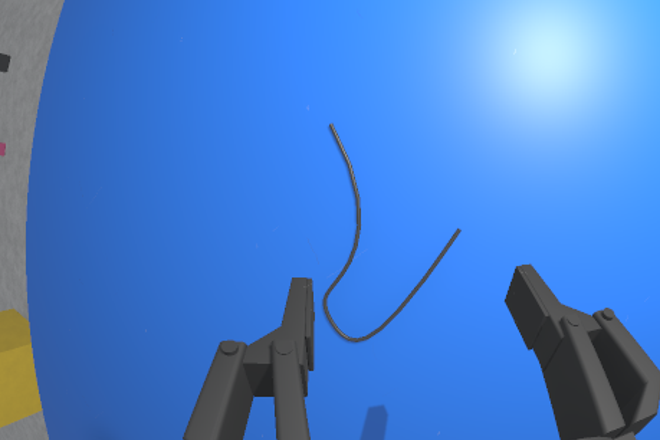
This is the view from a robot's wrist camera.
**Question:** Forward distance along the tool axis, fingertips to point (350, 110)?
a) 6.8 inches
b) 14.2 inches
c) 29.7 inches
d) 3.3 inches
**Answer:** a

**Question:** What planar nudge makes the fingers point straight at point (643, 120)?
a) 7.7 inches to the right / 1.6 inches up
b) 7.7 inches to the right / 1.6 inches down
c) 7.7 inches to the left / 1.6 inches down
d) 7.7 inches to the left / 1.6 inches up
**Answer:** a

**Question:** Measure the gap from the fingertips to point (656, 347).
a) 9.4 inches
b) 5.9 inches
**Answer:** a

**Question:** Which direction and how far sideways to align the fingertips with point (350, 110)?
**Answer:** 0.5 inches to the left

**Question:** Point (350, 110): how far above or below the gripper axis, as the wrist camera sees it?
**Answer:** 0.6 inches up

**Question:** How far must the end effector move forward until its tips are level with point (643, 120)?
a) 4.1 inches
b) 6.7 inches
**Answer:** a

